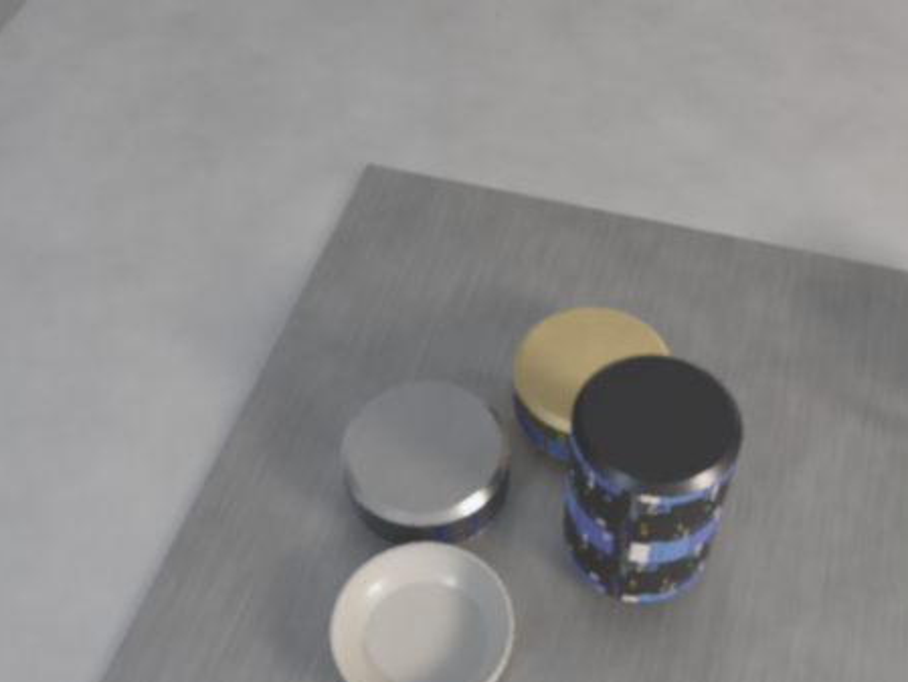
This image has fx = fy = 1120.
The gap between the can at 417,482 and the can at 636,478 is 32 mm.
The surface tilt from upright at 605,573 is 0 deg.
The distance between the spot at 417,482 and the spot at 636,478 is 130 mm.
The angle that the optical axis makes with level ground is 52 deg.
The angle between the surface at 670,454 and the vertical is 90 deg.
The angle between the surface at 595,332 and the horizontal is 0 deg.
